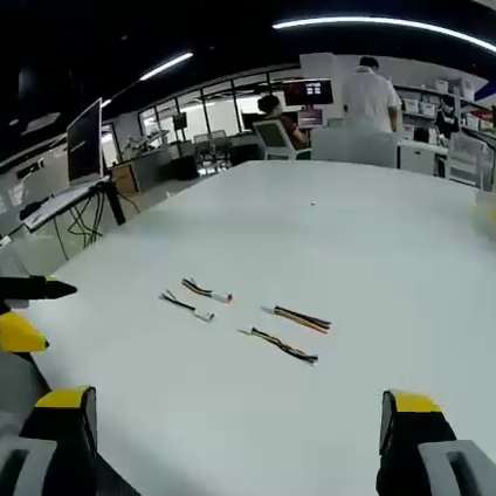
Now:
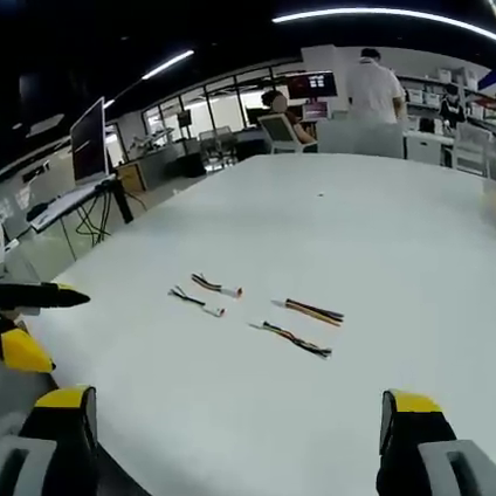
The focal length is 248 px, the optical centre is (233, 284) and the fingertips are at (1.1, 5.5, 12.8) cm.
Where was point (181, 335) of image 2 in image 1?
[172, 339]
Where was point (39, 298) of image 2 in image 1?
[28, 291]
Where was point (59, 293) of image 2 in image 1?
[47, 284]
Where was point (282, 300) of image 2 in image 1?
[271, 306]
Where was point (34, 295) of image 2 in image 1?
[23, 287]
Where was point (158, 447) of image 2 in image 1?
[149, 449]
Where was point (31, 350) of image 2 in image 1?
[26, 331]
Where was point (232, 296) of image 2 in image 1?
[222, 302]
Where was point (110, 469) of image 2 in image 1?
[103, 469]
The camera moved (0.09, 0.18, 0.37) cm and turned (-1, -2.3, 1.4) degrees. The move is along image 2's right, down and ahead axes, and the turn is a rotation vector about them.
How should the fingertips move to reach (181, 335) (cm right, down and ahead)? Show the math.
Match in image 1: (172, 339)
Lens distortion: small
With the camera's turn undone = (172, 339) rotated by (1, 2.3, -1.4) degrees = (184, 335)
Shift in x = 184 − 181 = 3 px, too small to triangulate
Depth ≈ 27.2 cm
Right of the camera ≈ -5.9 cm
Down from the camera ≈ 5.7 cm
From the fingertips = (right, down, depth) − fingertips = (-5.9, 5.7, 27.2) − (1.1, 5.5, 12.8) = (-7.0, 0.2, 14.4) cm
Would the fingertips close on that exact spot? no
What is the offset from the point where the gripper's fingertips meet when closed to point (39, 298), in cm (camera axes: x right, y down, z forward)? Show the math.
Match in image 1: (28, 291)
Lens distortion: too large to triangulate
Depth ≈ 20.7 cm
Right of the camera ≈ -21.1 cm
Down from the camera ≈ 1.5 cm
From the fingertips = (right, down, depth) − fingertips = (-21.1, 1.5, 20.7) − (1.1, 5.5, 12.8) = (-22.2, -4.0, 7.9) cm
Would the fingertips close on that exact spot? no
